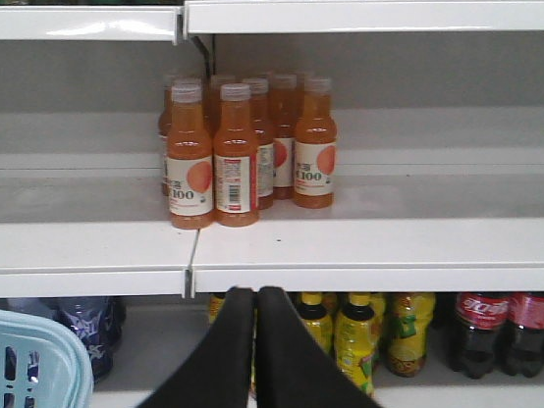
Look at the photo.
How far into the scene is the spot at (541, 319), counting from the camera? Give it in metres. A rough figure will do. ~0.79 m
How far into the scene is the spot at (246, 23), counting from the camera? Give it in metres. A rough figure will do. ~0.48 m
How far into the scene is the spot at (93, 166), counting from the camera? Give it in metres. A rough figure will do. ~0.89 m
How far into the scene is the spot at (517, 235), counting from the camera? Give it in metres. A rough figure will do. ~0.68 m
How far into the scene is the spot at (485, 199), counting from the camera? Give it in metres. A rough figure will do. ~0.80 m
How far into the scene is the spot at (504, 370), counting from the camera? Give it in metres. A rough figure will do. ~0.85 m
